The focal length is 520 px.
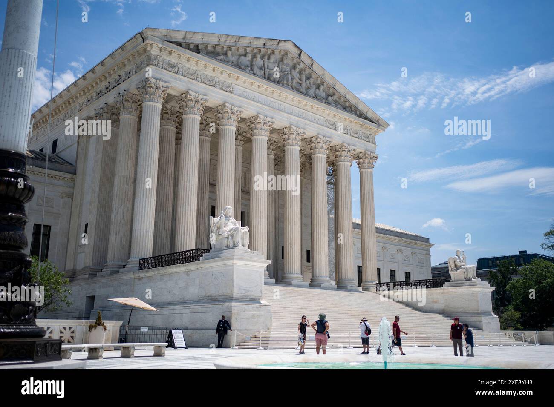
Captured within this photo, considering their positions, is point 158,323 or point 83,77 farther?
point 83,77

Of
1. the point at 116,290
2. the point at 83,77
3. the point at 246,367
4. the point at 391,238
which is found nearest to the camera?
the point at 246,367

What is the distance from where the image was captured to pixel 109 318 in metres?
30.2

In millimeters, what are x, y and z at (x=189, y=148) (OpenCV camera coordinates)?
(-5482, -3471, 32656)

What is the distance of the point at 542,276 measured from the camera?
49.7 m

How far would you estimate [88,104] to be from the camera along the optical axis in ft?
123

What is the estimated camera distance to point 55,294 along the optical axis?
29.4 m

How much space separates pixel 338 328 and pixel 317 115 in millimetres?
19461

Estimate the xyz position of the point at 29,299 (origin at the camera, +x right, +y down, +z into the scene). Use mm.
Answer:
(-3889, 1502, 8148)

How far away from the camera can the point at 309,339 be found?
2477 cm

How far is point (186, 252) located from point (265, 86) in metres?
14.9

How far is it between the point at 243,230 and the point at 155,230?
37.3 feet

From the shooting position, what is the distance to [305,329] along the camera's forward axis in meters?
21.8

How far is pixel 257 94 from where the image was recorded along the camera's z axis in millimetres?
37625

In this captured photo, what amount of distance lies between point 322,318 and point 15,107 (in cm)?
1345

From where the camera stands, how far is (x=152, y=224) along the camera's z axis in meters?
30.8

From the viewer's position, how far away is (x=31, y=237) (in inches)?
1406

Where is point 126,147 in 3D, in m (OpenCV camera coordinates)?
(-9.58, -3.60, 33.12)

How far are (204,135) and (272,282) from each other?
12.6m

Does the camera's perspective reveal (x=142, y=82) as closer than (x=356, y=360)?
No

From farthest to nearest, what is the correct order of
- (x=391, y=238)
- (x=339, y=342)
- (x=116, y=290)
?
(x=391, y=238)
(x=116, y=290)
(x=339, y=342)

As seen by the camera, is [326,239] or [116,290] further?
[326,239]

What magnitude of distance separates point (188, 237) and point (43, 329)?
23.4 m
